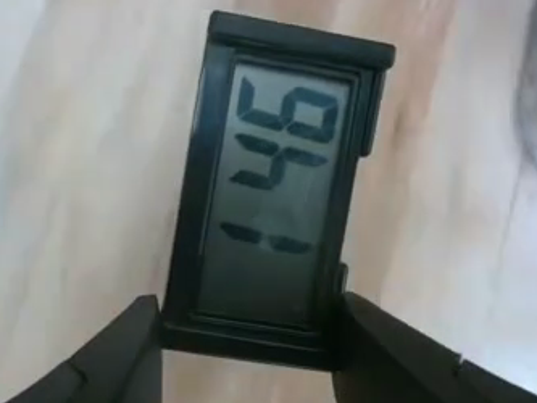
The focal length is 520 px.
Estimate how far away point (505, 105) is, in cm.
19.5
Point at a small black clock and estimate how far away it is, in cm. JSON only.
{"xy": [291, 78], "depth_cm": 9.5}
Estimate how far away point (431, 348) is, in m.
0.078
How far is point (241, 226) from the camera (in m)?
0.097
